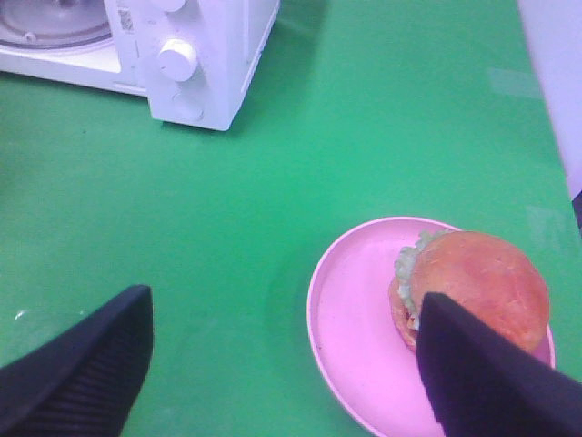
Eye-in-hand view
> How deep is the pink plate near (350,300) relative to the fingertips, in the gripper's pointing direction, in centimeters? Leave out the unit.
24.8
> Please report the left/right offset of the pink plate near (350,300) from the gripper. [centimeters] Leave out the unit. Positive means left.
-5.8
